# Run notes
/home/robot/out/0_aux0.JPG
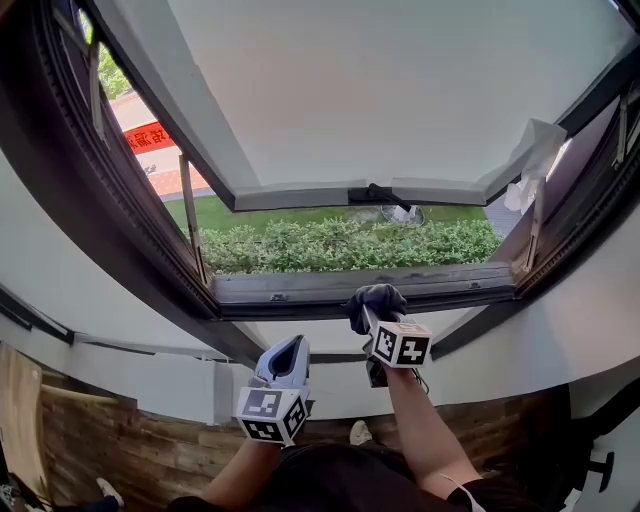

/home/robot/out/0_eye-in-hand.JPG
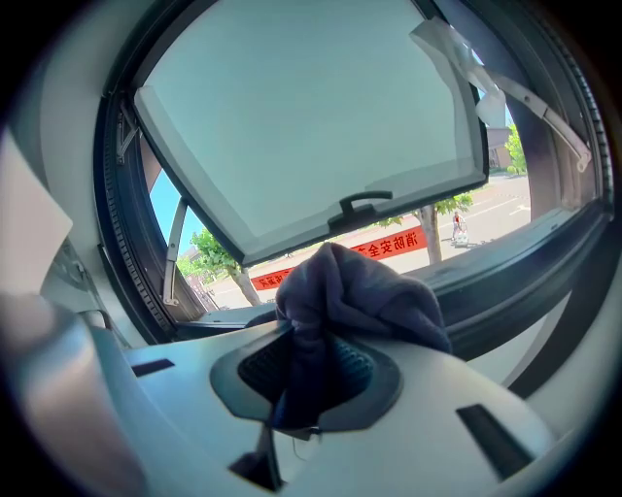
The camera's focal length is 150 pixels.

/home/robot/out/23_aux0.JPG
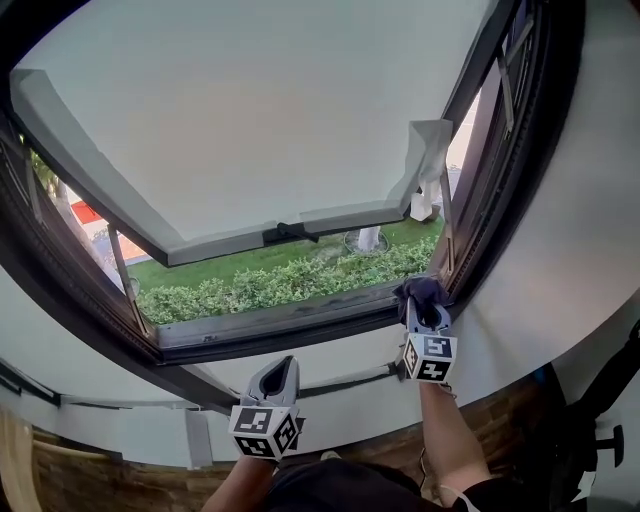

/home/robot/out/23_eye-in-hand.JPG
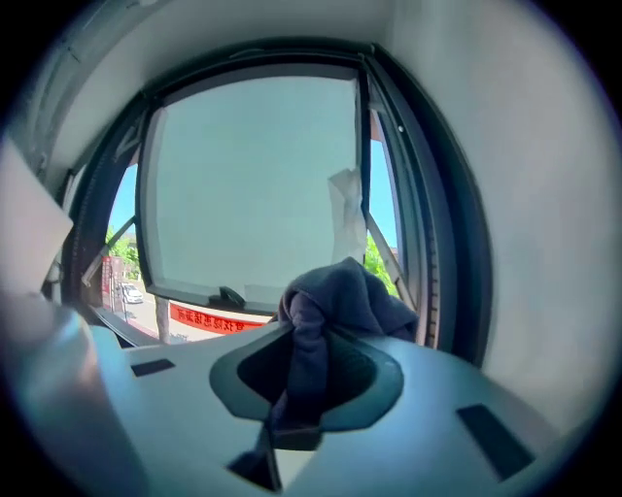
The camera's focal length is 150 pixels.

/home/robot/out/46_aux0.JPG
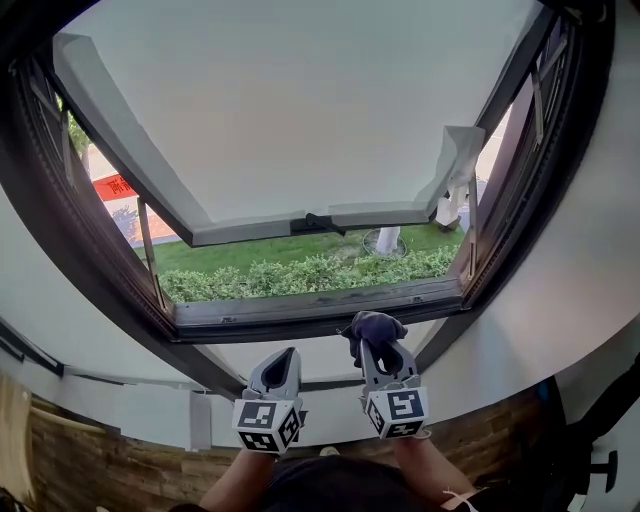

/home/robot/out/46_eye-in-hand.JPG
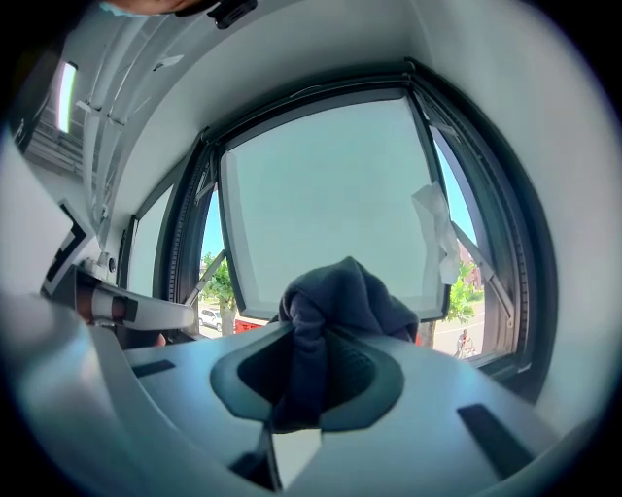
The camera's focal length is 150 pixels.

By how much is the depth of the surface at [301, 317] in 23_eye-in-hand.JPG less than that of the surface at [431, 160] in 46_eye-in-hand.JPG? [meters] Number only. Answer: 0.2
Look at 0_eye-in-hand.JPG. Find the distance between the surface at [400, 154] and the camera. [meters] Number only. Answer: 0.3
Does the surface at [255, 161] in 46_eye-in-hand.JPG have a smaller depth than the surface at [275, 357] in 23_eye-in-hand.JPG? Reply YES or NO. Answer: NO
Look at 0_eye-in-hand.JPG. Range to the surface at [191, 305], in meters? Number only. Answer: 0.3
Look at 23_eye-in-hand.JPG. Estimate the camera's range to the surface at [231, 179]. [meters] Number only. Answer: 0.4
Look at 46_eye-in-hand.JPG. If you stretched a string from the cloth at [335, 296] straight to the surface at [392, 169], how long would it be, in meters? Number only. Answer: 0.5
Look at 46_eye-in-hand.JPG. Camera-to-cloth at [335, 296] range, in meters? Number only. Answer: 0.1
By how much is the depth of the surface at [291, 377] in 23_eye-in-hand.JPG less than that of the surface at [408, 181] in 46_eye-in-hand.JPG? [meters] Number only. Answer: 0.3
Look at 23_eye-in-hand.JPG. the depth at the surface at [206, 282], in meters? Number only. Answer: 0.4
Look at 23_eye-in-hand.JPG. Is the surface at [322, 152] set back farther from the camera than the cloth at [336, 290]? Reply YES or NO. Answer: YES
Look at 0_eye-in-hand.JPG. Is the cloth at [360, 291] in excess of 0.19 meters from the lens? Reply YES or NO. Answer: NO
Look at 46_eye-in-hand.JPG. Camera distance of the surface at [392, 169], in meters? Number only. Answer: 0.4
